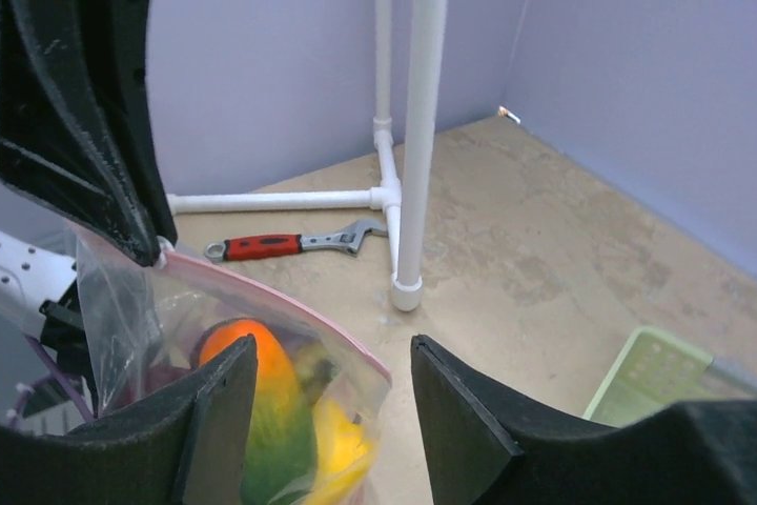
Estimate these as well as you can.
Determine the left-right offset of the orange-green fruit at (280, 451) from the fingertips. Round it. Left: 3cm.
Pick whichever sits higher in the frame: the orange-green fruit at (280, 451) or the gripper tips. The gripper tips.
